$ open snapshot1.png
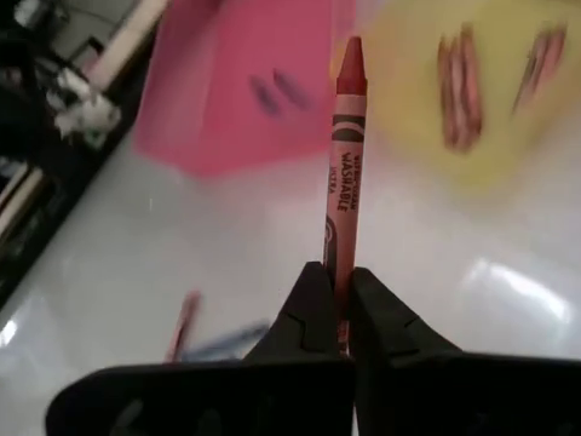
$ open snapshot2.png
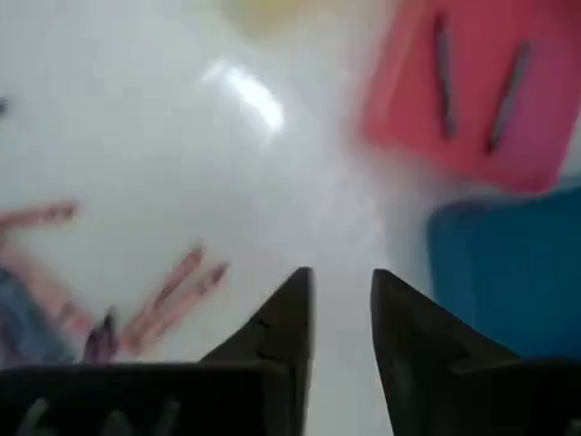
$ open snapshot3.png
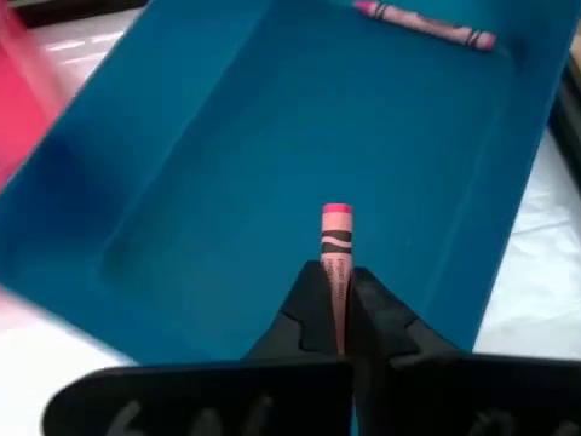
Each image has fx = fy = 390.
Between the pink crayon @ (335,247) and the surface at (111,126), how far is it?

14.9 cm.

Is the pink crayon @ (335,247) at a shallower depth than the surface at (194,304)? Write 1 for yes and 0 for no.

1

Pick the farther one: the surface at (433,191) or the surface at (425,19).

The surface at (425,19).

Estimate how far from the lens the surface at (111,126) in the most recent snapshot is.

19.7 cm.

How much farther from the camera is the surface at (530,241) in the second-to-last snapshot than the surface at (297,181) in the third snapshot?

9.6 cm.

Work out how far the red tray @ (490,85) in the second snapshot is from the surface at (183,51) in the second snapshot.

23.2 cm.

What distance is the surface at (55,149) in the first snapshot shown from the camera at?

43.1 cm.

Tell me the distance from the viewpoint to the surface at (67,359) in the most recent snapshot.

20.3 cm.

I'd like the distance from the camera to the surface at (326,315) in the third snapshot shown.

7.5 cm.

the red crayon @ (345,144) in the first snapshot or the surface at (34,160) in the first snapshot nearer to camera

The red crayon @ (345,144) in the first snapshot.

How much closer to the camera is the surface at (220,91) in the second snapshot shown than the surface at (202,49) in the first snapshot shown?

16.9 cm.

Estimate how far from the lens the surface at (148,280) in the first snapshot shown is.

41.2 cm.

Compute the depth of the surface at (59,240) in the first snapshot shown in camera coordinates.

50.3 cm.

